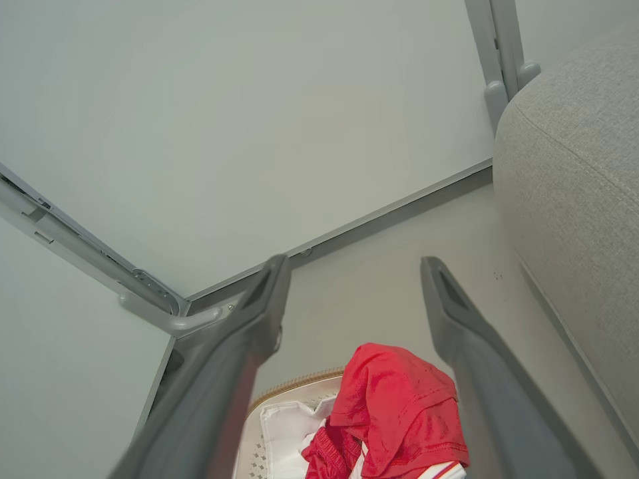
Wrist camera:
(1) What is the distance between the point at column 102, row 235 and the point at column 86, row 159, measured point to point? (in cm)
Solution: It comes to 21.4 centimeters.
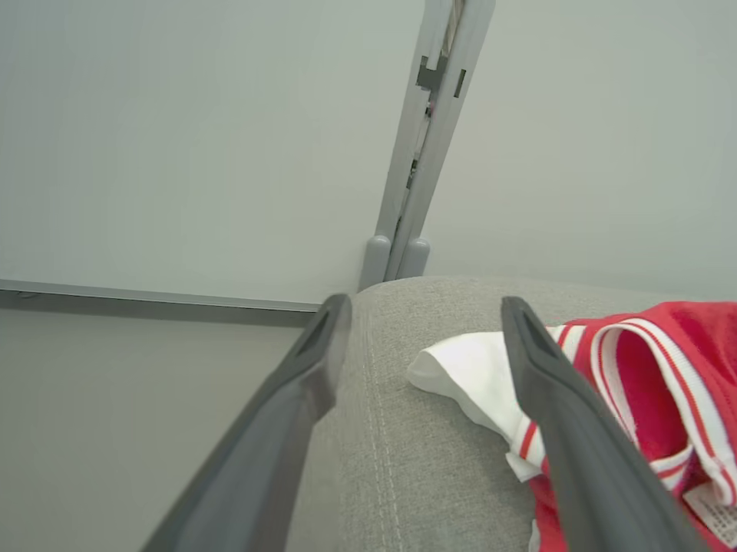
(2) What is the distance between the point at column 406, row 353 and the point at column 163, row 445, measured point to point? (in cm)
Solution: It comes to 43.2 centimeters.
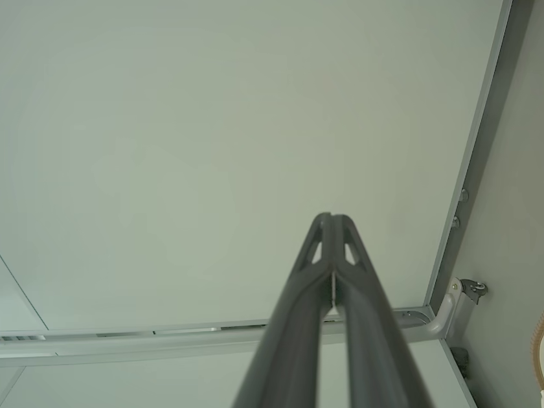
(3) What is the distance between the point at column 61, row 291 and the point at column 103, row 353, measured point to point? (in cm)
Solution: It comes to 21.6 centimeters.
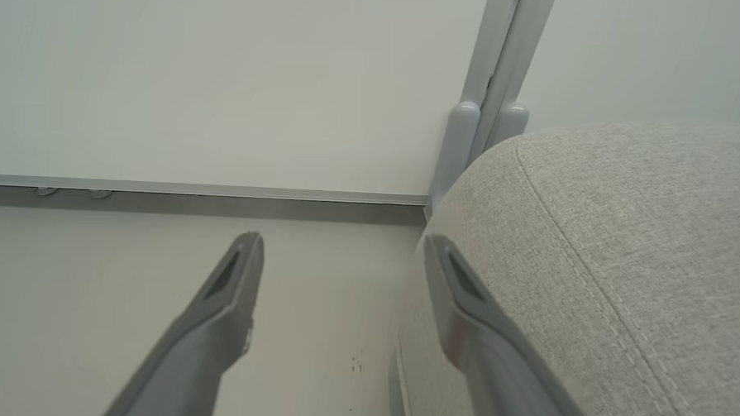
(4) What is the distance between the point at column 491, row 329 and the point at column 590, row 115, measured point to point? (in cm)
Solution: It comes to 60.1 centimeters.
